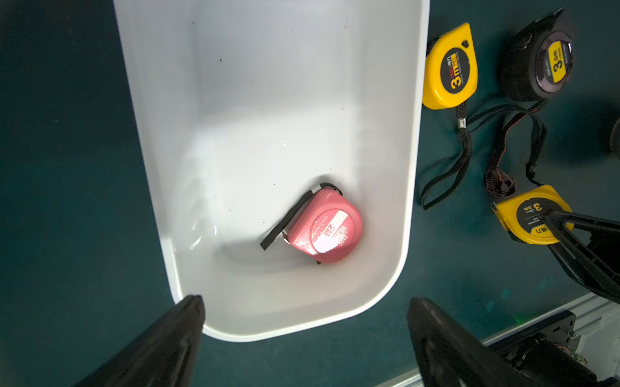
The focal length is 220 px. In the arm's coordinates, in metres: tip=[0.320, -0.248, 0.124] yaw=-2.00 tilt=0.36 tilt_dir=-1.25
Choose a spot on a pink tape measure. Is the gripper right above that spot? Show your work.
Pink tape measure: pixel (324, 233)
Going straight down, the gripper lands at: (275, 219)
Offset right in the image ≈ 0.040 m
Offset up in the image ≈ -0.009 m
Image right, in the arm's axes = (cos(yaw), sin(yaw)) = (cos(-2.00), sin(-2.00)) = (-0.416, -0.909)
Image up, in the arm's axes = (-sin(yaw), cos(yaw)) = (0.909, -0.416)
Move = offset right × image right + offset up × image up = 0.040 × (-0.416, -0.909) + (-0.009) × (0.909, -0.416) = (-0.025, -0.033) m
Target = tip + move = (0.320, -0.248) + (-0.025, -0.033) = (0.295, -0.281) m
Distance to move = √((-0.025)² + (-0.033)²) = 0.041 m
Lined up (within 0.02 m)? 0.041 ≥ 0.02, so no
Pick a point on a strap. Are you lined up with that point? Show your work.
Strap: pixel (281, 226)
Going straight down, the gripper lands at: (275, 219)
Offset right in the image ≈ 0.005 m
Offset up in the image ≈ -0.006 m
Image right, in the arm's axes = (cos(yaw), sin(yaw)) = (cos(-2.00), sin(-2.00)) = (-0.416, -0.909)
Image up, in the arm's axes = (-sin(yaw), cos(yaw)) = (0.909, -0.416)
Move = offset right × image right + offset up × image up = 0.005 × (-0.416, -0.909) + (-0.006) × (0.909, -0.416) = (-0.008, -0.002) m
Target = tip + move = (0.320, -0.248) + (-0.008, -0.002) = (0.312, -0.250) m
Distance to move = √((-0.008)² + (-0.002)²) = 0.008 m
Lined up (within 0.02 m)? 0.008 < 0.02, so yes
